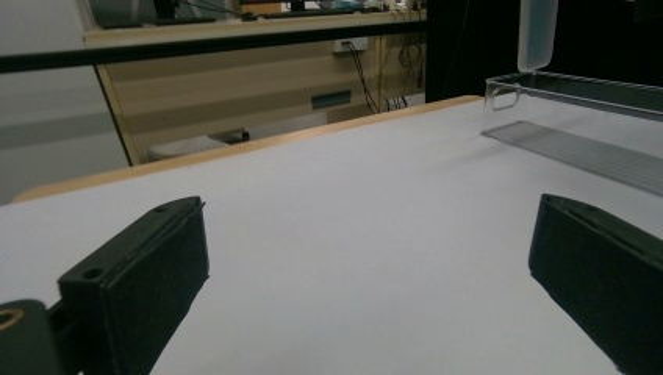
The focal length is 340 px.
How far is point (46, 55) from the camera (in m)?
0.86
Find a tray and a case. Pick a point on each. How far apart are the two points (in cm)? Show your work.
Tray: pixel (579, 117), depth ≈ 37.0 cm
Case: pixel (538, 30), depth ≈ 36.6 cm
Difference across the image ≈ 10.6 cm
Depth difference = 37.0 - 36.6 = 0.4 cm
Distance = sqrt(difference across the image^2 + depth difference^2) = sqrt(10.6^2 + 0.4^2) = 10.6 cm
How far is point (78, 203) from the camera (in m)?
0.35
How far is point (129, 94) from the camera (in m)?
1.26
